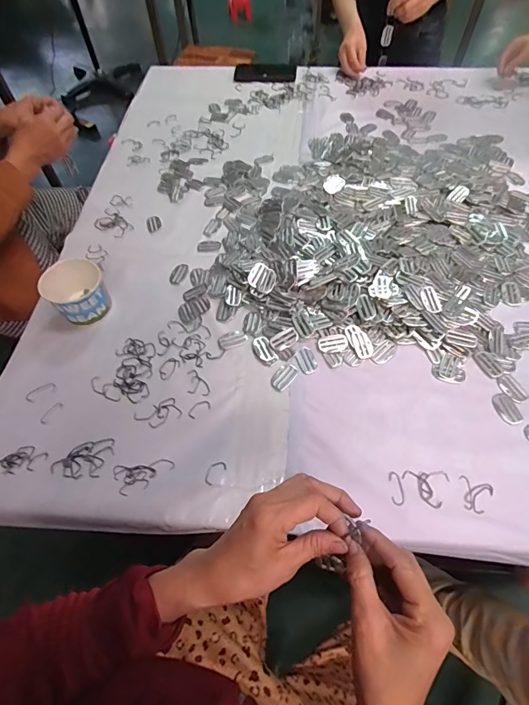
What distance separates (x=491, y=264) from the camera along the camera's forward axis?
2.212 feet

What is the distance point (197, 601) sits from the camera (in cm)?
28.7

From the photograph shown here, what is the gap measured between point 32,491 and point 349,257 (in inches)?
23.24

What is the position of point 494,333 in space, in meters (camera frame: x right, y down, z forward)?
(0.362, -0.030, 0.596)

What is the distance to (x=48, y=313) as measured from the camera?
2.091 ft

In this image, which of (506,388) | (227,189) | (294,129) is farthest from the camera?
(294,129)

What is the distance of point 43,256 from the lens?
31.60 inches

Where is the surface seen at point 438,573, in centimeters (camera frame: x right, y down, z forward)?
(36.3, 46.1, 78.8)

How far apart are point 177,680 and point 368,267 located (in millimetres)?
602

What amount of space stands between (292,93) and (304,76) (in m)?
0.10

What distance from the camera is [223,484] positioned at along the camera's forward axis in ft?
1.61

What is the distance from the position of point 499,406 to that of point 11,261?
0.87 m

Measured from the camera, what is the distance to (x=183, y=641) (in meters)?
0.44

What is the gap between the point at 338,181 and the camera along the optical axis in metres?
0.79

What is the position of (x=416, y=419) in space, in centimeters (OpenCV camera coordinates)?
(21.5, 9.4, 53.3)

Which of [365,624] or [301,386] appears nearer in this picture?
[365,624]

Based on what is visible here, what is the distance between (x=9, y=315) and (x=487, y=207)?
40.71 inches

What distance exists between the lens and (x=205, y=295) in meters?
0.66

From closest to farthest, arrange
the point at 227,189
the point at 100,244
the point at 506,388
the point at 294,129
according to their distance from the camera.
the point at 506,388, the point at 100,244, the point at 227,189, the point at 294,129

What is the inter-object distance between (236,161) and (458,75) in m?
0.74

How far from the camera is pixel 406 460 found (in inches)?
19.78

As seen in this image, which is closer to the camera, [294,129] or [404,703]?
[404,703]

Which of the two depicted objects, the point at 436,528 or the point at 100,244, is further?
the point at 100,244
